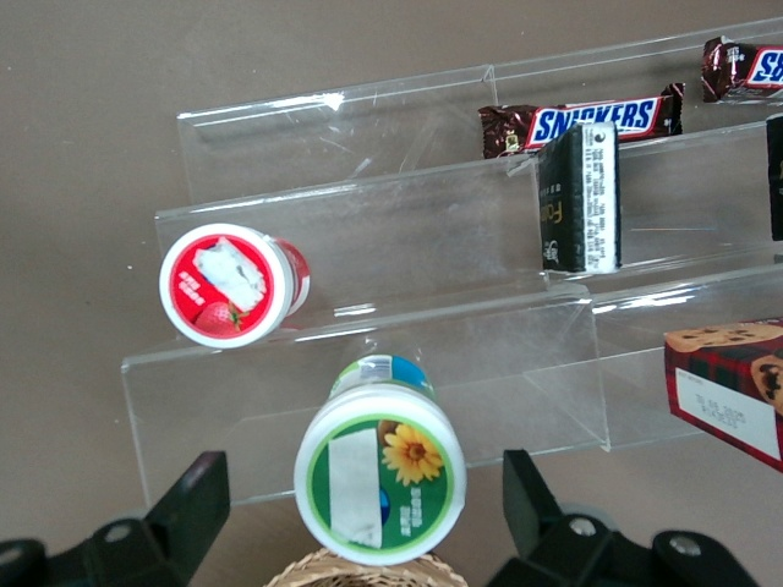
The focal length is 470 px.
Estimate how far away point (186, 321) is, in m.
0.202
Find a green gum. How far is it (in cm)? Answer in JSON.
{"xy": [381, 477], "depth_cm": 14.3}
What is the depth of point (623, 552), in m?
0.094
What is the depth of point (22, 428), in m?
0.375
